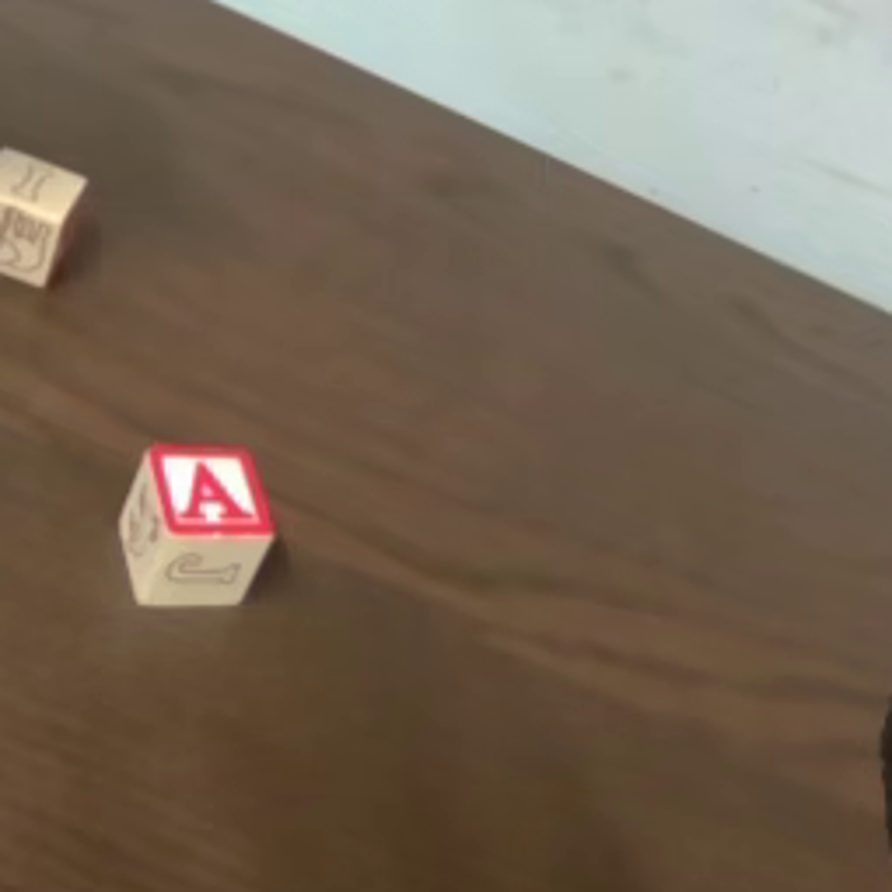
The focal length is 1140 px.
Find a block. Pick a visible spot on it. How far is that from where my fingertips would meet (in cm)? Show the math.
Where the fingertips would meet: pixel (312, 751), depth ~ 9.5 cm
Block: pixel (197, 512), depth ~ 28.8 cm
Ahead = object depth - fingertip depth = 28.8 - 9.5 = 19.3 cm
Right of the fingertips ~ -2.9 cm
Down from the fingertips ~ 1.0 cm
Distance = sqrt(ahead**2 + right**2 + down**2) = sqrt(19.3**2 + (-2.9)**2 + 1.0**2) = 19.5 cm
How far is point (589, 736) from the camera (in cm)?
31.7
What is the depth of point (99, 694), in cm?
27.3
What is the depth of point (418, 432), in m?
0.394
